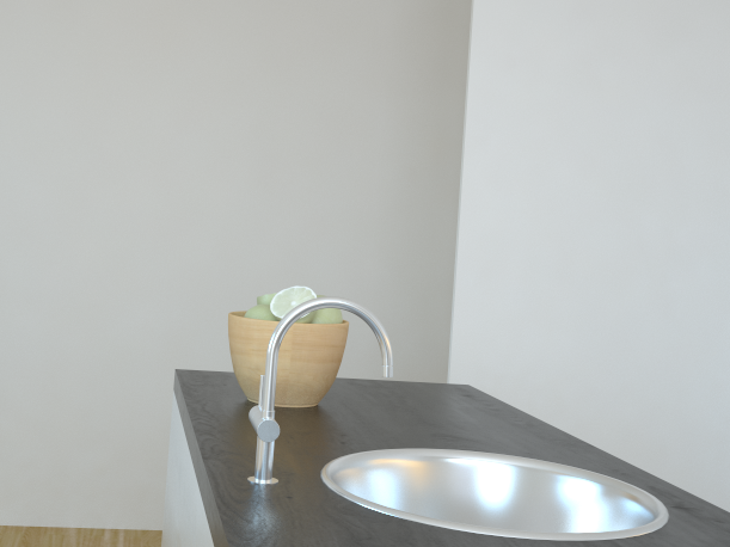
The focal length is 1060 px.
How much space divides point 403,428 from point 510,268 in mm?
1565

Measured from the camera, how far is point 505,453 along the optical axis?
1528mm

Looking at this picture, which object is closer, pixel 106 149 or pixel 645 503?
pixel 645 503

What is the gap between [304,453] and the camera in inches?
55.3

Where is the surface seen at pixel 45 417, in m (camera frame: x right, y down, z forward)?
(-1.27, 0.57, 4.20)

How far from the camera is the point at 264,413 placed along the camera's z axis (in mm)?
1225

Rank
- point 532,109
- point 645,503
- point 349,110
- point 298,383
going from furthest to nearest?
point 349,110 > point 532,109 > point 298,383 > point 645,503

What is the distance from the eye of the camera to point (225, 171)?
4301 millimetres

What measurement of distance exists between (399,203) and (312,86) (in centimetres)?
61

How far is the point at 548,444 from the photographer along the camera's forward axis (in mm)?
1621

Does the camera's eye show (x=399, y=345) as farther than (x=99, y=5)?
Yes

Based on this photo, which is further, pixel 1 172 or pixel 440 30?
pixel 440 30

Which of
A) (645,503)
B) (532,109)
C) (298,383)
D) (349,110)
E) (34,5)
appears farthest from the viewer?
(349,110)

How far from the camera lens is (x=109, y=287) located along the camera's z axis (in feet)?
13.9

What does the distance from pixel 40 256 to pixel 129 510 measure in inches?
42.5

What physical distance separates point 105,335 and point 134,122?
2.84 feet

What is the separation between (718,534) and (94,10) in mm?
3569

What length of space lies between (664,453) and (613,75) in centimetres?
114

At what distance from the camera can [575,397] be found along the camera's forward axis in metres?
3.22

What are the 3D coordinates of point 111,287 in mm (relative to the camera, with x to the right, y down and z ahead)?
(-1020, 57, 4226)

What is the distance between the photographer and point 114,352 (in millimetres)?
4241

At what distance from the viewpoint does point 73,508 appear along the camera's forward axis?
167 inches

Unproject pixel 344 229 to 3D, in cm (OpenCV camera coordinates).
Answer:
(-9, -18, 442)
